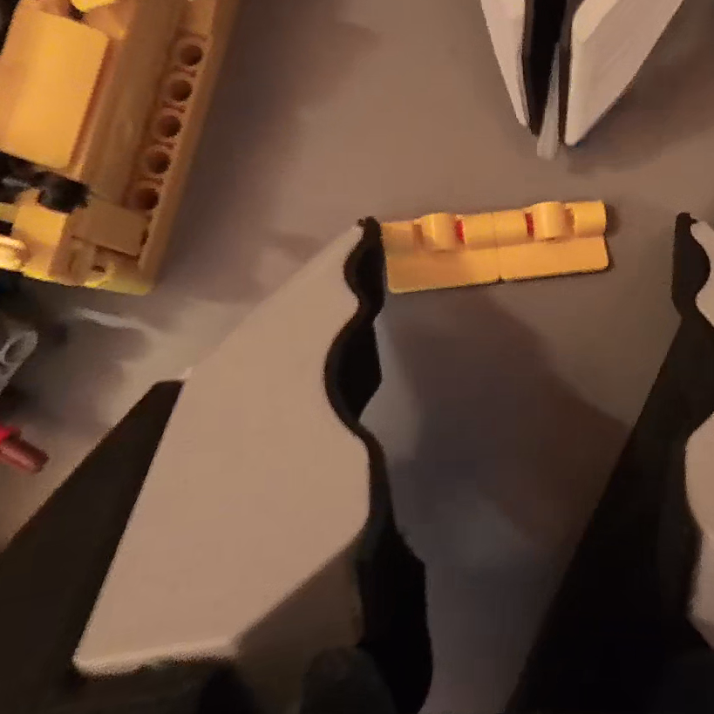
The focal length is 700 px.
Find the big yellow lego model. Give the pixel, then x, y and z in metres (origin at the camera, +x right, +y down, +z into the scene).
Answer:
(64, 12), at (-0.046, -0.059, 0.129)

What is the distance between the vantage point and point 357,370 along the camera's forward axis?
10.5 centimetres

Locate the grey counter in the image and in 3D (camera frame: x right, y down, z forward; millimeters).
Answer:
[336,30], at (-3, -74, 158)

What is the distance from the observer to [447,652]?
152 mm

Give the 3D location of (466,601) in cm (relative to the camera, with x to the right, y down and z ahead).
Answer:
(2.5, 5.0, 15.2)

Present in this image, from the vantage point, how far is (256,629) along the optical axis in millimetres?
70

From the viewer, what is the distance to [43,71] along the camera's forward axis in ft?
0.415

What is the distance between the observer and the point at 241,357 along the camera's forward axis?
102 mm

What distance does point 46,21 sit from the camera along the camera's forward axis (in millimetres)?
125

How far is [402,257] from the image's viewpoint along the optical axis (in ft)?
0.495

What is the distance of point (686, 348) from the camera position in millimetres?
131
